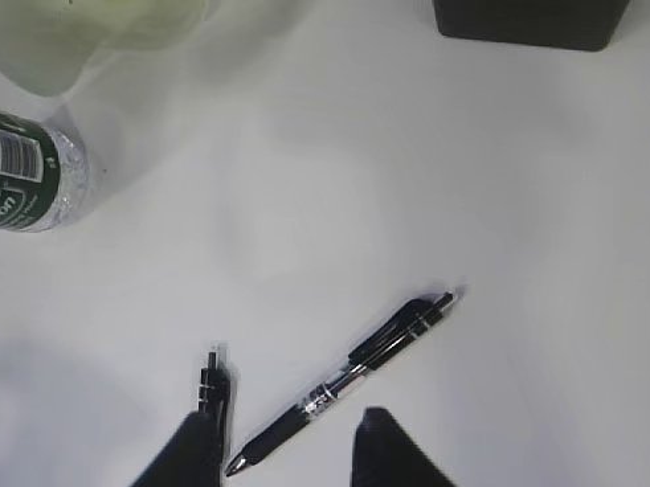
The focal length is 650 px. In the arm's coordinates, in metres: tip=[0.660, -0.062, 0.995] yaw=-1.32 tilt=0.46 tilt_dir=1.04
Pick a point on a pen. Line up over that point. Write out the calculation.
Pen: pixel (421, 314)
Where the gripper would land: (412, 303)
Offset right in the image ~ 0.005 m
Offset up in the image ~ -0.004 m
Image right, in the arm's axes = (cos(yaw), sin(yaw)) = (cos(-1.32), sin(-1.32)) = (0.248, -0.969)
Image up, in the arm's axes = (-sin(yaw), cos(yaw)) = (0.969, 0.248)
Move = offset right * image right + offset up * image up = 0.005 * (0.248, -0.969) + (-0.004) * (0.969, 0.248) = (-0.003, -0.006) m
Target = tip + move = (0.660, -0.062) + (-0.003, -0.006) = (0.657, -0.068) m
Distance to move = sqrt((-0.003)**2 + (-0.006)**2) = 0.007 m
Lined up before moving (within 0.02 m)? 0.007 < 0.02, so yes
